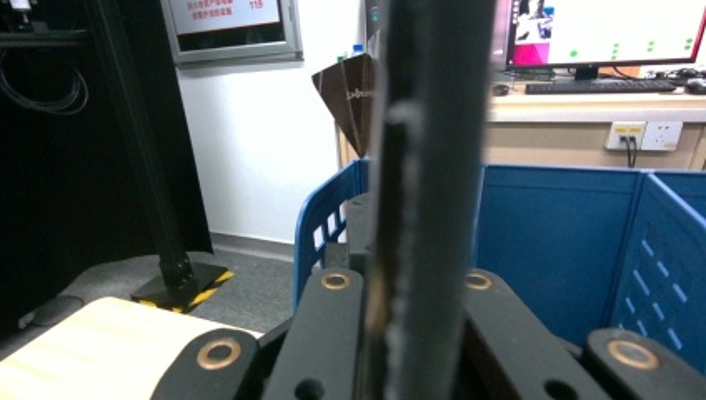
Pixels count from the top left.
### Depth of pixel 162,29 from the viewer? Use centimetres. Leave out the unit.
126

### What's the distance from my viewpoint to the blue slatted crate at 566,225? Use centimetres. Leave out the unit.
22

### Where along the depth axis is pixel 650,50, counting from the camera? Use centimetres. Leave out the unit.
130

